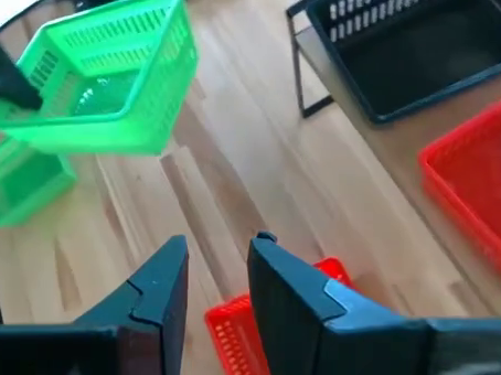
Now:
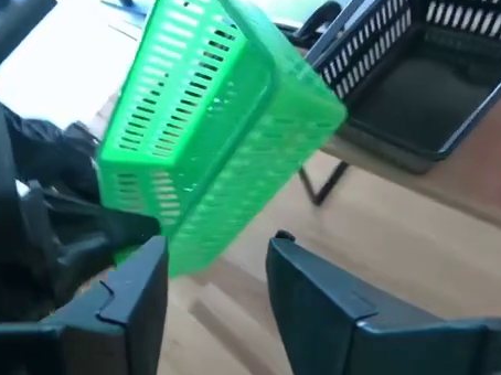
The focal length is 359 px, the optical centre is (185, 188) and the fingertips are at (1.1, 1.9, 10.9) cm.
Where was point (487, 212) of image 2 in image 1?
[399, 179]
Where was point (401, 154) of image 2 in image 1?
[361, 107]
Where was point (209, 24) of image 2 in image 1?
out of view
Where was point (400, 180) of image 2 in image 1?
[359, 127]
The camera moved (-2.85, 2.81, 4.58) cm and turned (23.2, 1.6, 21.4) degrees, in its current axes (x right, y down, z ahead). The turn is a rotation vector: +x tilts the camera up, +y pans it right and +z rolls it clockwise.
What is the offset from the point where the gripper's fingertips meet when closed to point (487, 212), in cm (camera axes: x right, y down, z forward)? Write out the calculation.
Match in image 1: (399, 179)
Lens distortion: small
Corrected for the turn = (399, 179) rotated by (-23.2, -1.6, -21.4) degrees = (400, 246)
Disparity in x = 400 - 487 = -87 px
Pixels from centre = 400 - 185 = 215 px
Depth = (focal length * move right - pixels from centre * move ahead) / disparity = (359 * (-2.85) - 215 * 4.58) / (-87) = (-1023.15 - 984.7) / (-87) = -2007.85 / (-87) = 23.1 cm
Right of the camera: about 19.7 cm
Down from the camera: about 1.5 cm
Offset = (right, down, depth) - fingertips = (19.7, 1.5, 23.1) - (1.1, 1.9, 10.9) = (18.6, -0.4, 12.2) cm
Between the fingers? no
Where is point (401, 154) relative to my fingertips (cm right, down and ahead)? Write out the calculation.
Match in image 1: (361, 107)
Lens distortion: small
Corrected for the turn = (361, 107) rotated by (-23.2, -1.6, -21.4) degrees = (329, 197)
Disparity in x = 329 - 401 = -72 px
Pixels from centre = 329 - 185 = 144 px
Depth = (focal length * move right - pixels from centre * move ahead) / disparity = (359 * (-2.85) - 144 * 4.58) / (-72) = (-1023.15 - 659.52) / (-72) = -1682.67 / (-72) = 23.4 cm
Right of the camera = (x - centre x) * depth / focal length = (401 - 185) * 23.4 / 359 = 14.1 cm
Down from the camera = (y - centre y) * depth / focal length = (154 - 188) * 23.4 / 359 = -2.2 cm
Offset = (right, down, depth) - fingertips = (14.1, -2.2, 23.4) - (1.1, 1.9, 10.9) = (13.0, -4.1, 12.5) cm
Between the fingers? no
